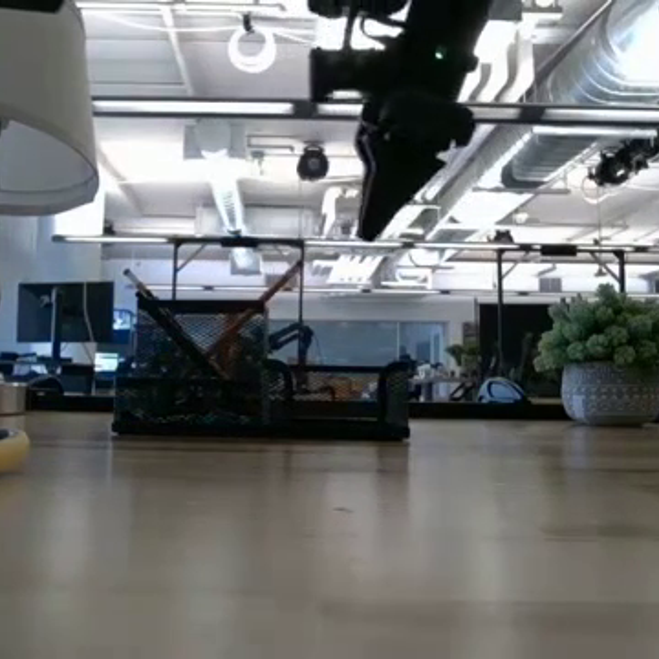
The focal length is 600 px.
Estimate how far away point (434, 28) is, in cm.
40.9
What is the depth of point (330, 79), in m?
0.41
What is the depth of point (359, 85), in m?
0.42
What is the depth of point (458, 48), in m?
0.41
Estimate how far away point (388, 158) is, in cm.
43.2
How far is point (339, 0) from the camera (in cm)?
44.1
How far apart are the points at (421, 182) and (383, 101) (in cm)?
8.4
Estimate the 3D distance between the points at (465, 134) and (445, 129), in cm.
1.3
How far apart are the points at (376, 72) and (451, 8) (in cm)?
6.3
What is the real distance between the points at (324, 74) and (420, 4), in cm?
8.1
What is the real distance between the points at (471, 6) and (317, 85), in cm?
11.5
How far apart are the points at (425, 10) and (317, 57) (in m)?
0.08
